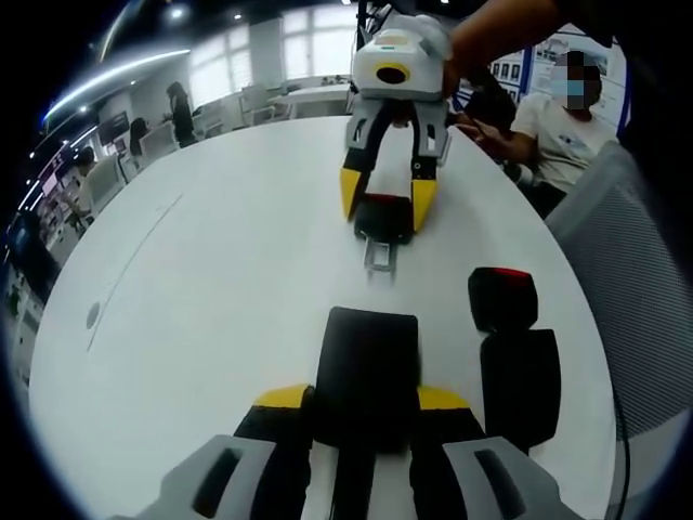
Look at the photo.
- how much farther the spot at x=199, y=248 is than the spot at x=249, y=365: 7.0 cm
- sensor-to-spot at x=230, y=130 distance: 314.5 cm
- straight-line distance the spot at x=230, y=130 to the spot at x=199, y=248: 459.0 cm
